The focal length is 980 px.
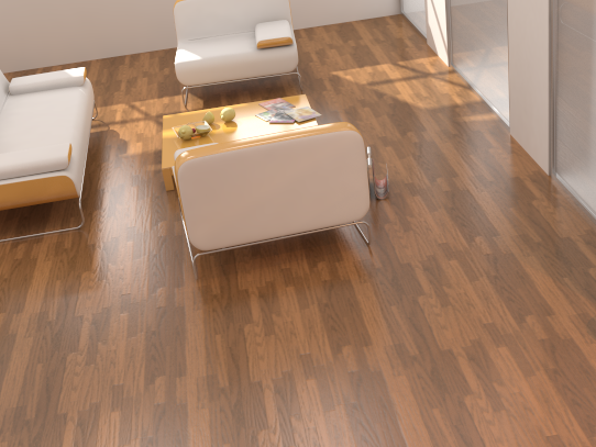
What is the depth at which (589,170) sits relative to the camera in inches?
192

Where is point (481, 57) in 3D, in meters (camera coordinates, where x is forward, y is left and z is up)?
(6.61, -1.23, 1.11)

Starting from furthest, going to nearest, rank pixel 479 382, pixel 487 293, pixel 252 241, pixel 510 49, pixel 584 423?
pixel 510 49 → pixel 252 241 → pixel 487 293 → pixel 479 382 → pixel 584 423

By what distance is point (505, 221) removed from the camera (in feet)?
16.5

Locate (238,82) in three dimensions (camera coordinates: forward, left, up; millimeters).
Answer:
(7802, 476, 1114)

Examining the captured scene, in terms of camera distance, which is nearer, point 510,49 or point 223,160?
point 223,160

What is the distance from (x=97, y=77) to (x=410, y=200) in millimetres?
4004

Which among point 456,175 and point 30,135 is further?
point 30,135

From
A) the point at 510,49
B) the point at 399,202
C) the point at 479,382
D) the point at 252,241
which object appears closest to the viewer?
the point at 479,382

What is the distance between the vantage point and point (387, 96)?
23.2ft

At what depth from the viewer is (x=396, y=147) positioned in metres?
6.14

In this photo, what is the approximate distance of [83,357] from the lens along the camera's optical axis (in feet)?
14.2

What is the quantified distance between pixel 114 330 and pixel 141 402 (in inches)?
25.3

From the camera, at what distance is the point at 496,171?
18.4ft

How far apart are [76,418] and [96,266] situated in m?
1.37

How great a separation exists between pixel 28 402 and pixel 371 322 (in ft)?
4.94

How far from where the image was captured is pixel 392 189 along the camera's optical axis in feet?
18.3

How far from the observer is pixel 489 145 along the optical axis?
19.6ft

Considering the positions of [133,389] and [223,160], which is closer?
[133,389]

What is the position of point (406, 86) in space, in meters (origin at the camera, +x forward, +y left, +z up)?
(7.21, -0.80, 1.01)

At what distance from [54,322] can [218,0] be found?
12.5 ft

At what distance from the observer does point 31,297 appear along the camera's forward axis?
4.91 metres

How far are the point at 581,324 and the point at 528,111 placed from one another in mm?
1930
